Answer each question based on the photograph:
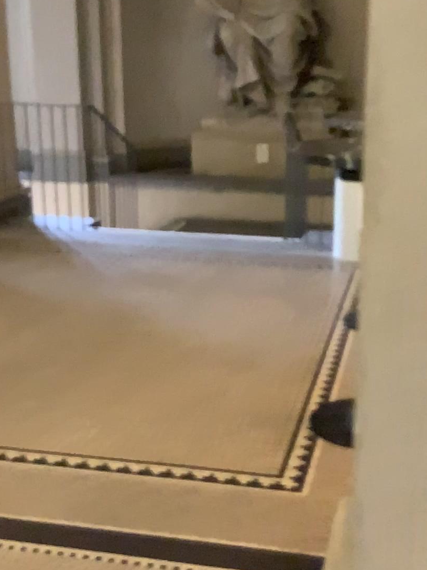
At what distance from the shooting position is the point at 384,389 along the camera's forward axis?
1.71 metres

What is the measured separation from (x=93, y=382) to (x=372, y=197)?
8.11 ft

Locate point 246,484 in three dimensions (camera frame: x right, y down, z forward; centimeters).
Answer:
(12, 68, 296)

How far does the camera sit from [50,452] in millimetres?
3230

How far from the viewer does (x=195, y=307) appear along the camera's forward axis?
15.9 feet

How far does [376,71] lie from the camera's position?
5.17ft

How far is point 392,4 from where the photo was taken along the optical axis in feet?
4.94

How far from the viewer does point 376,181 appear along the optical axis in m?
1.61

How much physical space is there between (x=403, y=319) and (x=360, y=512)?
0.43m

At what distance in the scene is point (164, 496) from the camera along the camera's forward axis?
2902 mm

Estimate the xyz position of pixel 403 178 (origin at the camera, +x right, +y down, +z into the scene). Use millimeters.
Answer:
(363, -204, 1589)

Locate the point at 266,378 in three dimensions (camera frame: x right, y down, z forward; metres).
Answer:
(0.24, 0.42, 3.84)

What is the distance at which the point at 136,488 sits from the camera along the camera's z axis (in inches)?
117

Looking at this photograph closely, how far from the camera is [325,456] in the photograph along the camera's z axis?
3070 mm
